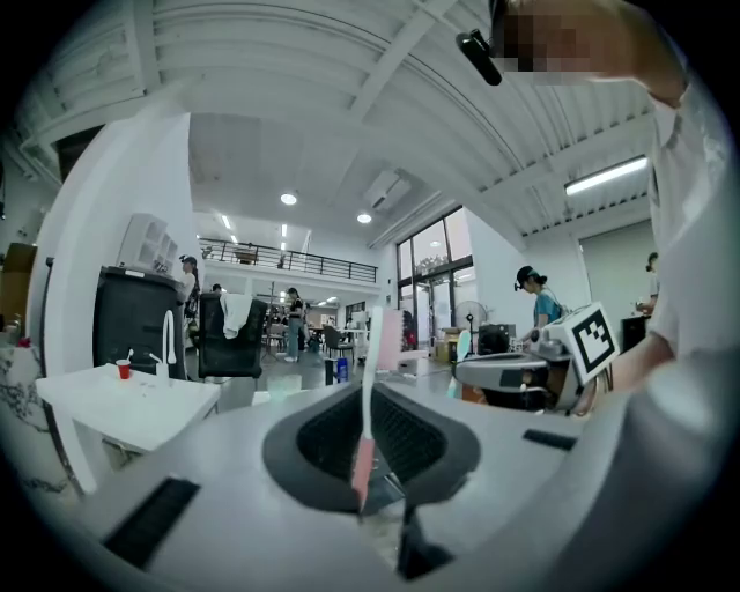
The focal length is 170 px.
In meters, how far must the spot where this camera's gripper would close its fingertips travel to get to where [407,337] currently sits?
5.745

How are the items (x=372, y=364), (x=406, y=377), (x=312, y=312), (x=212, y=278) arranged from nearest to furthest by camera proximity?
(x=372, y=364), (x=406, y=377), (x=212, y=278), (x=312, y=312)

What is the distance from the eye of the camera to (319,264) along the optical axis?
636.0 centimetres

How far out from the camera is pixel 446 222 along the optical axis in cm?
485.4

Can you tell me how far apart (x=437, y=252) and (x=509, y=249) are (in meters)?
2.278

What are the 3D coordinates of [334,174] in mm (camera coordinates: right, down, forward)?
(-972, -3542, 4438)

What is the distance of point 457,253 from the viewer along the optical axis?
4493 millimetres

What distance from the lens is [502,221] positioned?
225.0 centimetres

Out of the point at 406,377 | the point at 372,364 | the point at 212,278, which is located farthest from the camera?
the point at 212,278

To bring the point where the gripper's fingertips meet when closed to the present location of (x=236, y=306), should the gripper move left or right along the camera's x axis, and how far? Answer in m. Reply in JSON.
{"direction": "left", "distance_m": 0.855}

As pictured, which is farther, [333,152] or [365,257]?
[365,257]

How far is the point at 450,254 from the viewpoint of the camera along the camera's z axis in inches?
185.23

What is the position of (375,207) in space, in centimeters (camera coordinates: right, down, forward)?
(21.8, -271.3, 504.0)

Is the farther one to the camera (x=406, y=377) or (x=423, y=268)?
(x=423, y=268)

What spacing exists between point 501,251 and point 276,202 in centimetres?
666.6

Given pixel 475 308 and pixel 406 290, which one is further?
pixel 406 290

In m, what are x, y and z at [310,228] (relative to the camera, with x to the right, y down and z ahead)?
(-2.177, -2.536, 6.174)

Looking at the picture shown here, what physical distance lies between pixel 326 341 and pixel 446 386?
207.8cm

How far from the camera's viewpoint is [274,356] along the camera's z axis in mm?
3550

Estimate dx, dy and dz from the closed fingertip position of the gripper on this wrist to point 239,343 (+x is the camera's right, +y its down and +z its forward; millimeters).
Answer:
(-966, 312, 999)

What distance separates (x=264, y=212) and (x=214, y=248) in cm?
209.9

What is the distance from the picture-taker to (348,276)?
672.8 cm

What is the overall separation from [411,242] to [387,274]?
1.523m

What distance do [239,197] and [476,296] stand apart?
772.8cm

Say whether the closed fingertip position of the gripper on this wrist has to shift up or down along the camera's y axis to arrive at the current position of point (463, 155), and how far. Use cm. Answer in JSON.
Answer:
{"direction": "up", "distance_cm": 151.7}

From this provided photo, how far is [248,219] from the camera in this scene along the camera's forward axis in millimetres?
5191

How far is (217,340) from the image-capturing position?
101.6 cm
